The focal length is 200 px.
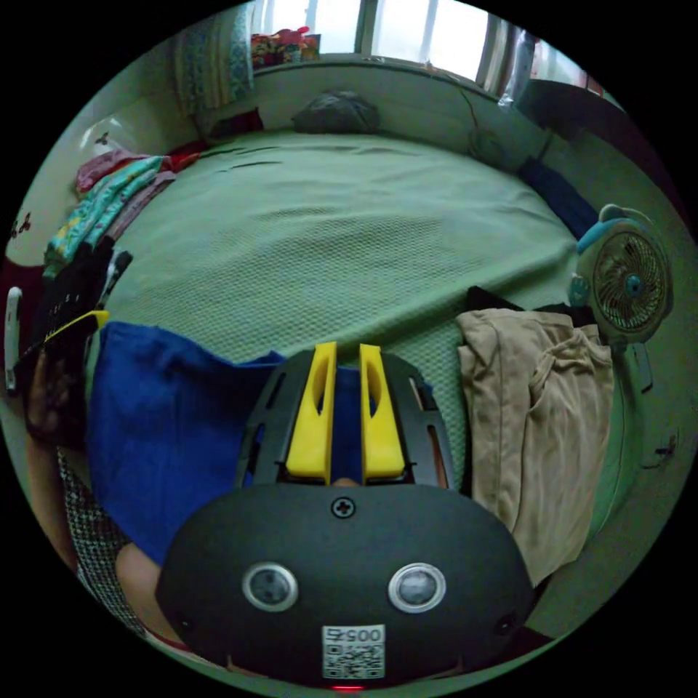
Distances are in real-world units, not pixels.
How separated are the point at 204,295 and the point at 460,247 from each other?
442mm

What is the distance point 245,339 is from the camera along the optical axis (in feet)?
0.769

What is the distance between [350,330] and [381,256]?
15.6cm

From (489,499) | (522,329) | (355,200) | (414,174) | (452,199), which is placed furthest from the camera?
(414,174)

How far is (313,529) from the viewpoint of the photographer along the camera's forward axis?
40 millimetres

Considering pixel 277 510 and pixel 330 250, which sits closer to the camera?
pixel 277 510

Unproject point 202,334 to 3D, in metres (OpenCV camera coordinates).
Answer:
(-0.204, -0.026, 0.235)

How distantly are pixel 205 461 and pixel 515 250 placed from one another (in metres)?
0.633

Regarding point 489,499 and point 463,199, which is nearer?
point 489,499

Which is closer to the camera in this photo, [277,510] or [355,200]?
[277,510]

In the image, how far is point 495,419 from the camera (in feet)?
0.565

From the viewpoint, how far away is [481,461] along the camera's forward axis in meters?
0.163

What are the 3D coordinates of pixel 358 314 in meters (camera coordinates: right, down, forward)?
(0.008, -0.048, 0.244)

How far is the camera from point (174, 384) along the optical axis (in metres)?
0.188

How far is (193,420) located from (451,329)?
0.331 m

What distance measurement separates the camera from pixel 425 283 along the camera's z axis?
0.270 metres

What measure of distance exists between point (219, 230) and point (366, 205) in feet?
0.982

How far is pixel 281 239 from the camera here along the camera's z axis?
302 mm

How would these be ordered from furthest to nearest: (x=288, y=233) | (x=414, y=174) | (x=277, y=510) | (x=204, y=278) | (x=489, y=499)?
(x=414, y=174)
(x=288, y=233)
(x=204, y=278)
(x=489, y=499)
(x=277, y=510)

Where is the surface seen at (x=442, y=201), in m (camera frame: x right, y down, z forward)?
(0.226, -0.382, 0.398)

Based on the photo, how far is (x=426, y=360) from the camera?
0.230m

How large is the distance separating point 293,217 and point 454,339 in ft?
1.143

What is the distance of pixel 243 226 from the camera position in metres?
0.317
